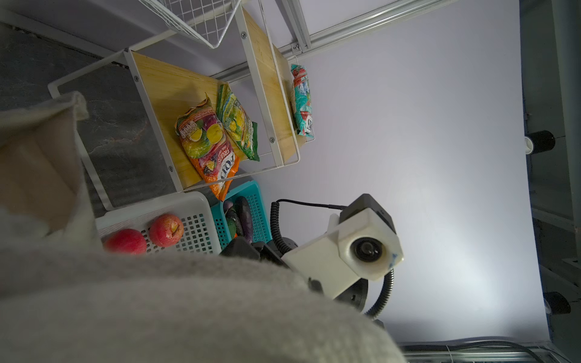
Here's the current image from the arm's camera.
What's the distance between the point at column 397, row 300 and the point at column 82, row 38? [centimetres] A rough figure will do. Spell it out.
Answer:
One hundred eleven centimetres.
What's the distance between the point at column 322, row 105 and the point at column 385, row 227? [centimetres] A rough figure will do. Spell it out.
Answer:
Sixty centimetres.
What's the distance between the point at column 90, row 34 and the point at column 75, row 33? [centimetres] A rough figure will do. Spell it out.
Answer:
Two centimetres.
